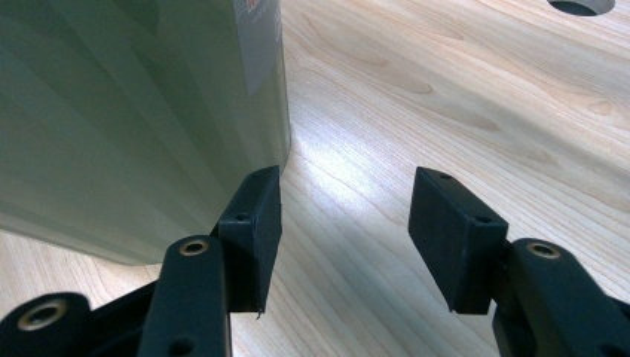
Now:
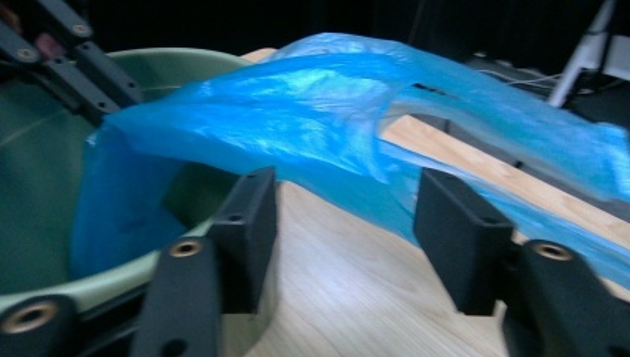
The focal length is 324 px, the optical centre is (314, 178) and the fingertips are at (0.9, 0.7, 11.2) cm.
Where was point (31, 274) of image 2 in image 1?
out of view
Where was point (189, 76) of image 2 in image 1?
out of view
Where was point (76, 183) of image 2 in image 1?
out of view
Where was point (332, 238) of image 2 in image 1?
[362, 71]
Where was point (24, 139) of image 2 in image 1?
out of view
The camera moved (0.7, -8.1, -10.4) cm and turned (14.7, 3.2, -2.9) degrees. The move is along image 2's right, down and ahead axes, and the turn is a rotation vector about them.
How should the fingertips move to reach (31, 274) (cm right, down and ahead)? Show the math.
In image 1: out of view, so can't triangulate
Estimated depth ≈ 23.5 cm
Right of the camera ≈ -20.7 cm
Down from the camera ≈ 7.1 cm
From the fingertips = (right, down, depth) - fingertips = (-20.7, 7.1, 23.5) - (0.9, 0.7, 11.2) = (-21.6, 6.4, 12.3) cm
If I closed now, would that point be between the fingertips? no
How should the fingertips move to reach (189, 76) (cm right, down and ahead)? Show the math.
In image 1: out of view, so can't triangulate
Estimated depth ≈ 26.0 cm
Right of the camera = (x - centre x) * depth / focal length = (189 - 314) * 26.0 / 324 = -10.0 cm
Down from the camera = (y - centre y) * depth / focal length = (76 - 178) * 26.0 / 324 = -8.2 cm
From the fingertips = (right, down, depth) - fingertips = (-10.0, -8.2, 26.0) - (0.9, 0.7, 11.2) = (-10.9, -8.9, 14.8) cm
If I closed now, would that point be between the fingertips? no
